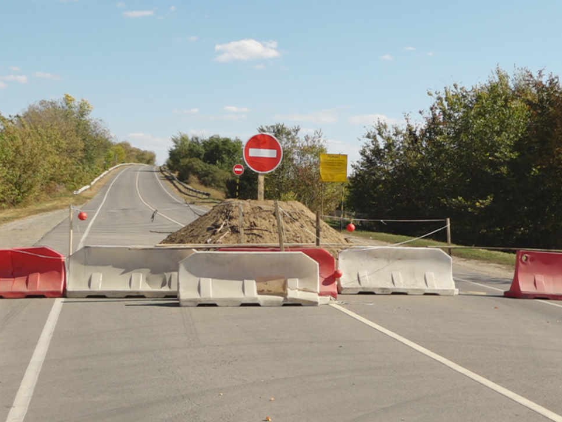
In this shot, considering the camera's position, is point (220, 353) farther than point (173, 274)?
No

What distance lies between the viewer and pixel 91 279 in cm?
1082

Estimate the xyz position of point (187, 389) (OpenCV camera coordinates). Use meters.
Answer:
(-0.84, 1.59, 5.96)

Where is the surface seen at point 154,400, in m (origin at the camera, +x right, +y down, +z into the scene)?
(-1.07, 1.59, 5.63)

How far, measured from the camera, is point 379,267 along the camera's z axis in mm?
12123

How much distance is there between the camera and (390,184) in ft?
142

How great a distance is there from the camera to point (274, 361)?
699cm

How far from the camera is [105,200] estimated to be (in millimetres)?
55092

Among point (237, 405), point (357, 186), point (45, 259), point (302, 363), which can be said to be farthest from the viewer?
point (357, 186)

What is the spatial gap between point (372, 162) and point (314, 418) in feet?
132

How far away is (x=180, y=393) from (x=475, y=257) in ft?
53.7

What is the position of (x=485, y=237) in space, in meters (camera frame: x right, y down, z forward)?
(10.74, 1.40, 35.52)

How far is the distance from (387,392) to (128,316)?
4.63m

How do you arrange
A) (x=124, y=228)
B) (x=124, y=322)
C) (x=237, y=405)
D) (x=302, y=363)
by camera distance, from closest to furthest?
(x=237, y=405) → (x=302, y=363) → (x=124, y=322) → (x=124, y=228)

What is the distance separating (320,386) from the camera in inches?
240

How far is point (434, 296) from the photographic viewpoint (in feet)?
39.2

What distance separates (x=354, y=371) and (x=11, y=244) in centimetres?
1708

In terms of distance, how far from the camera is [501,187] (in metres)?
35.1

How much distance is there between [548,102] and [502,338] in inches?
1115

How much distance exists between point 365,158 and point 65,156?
3192cm

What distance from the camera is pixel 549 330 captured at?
910 centimetres

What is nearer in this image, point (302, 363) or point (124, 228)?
point (302, 363)

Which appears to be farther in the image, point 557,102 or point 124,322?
point 557,102
